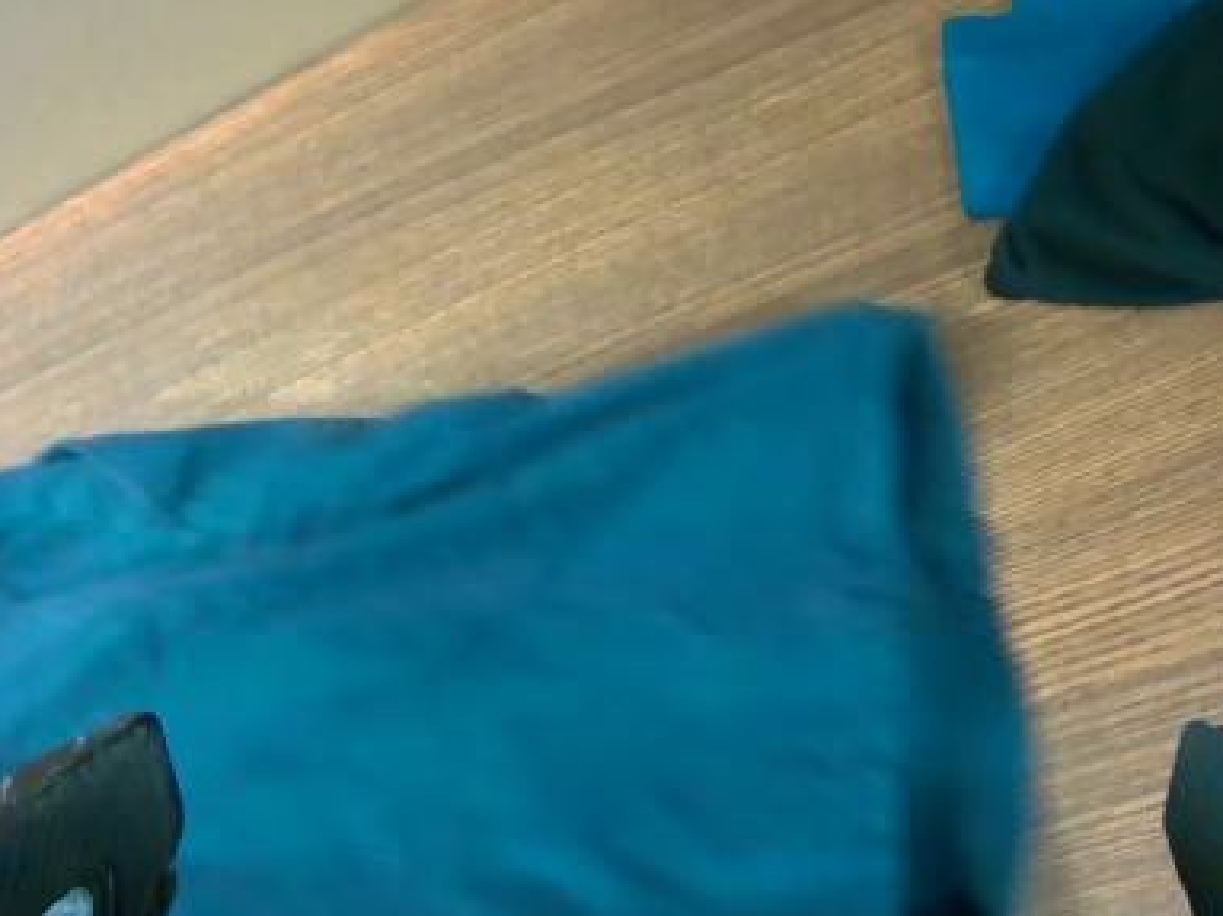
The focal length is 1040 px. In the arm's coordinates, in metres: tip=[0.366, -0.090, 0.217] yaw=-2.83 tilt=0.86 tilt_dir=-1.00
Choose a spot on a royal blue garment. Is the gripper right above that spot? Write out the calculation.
Royal blue garment: at (554, 646)
Spot straight below the gripper: (922, 804)
Offset right in the picture ≈ -0.115 m
Offset up in the picture ≈ 0.048 m
Picture right, in the arm's axes = (cos(yaw), sin(yaw)) = (cos(-2.83), sin(-2.83)) = (-0.952, -0.307)
Picture up, in the arm's axes = (-sin(yaw), cos(yaw)) = (0.307, -0.952)
Move = offset right × picture right + offset up × picture up = -0.115 × (-0.952, -0.307) + 0.048 × (0.307, -0.952) = (0.124, -0.010) m
Goal = tip + move = (0.366, -0.090) + (0.124, -0.010) = (0.490, -0.100) m
Distance to move = √(0.124² + (-0.010)²) = 0.124 m
Lined up (within 0.02 m)? 0.124 ≥ 0.02, so no
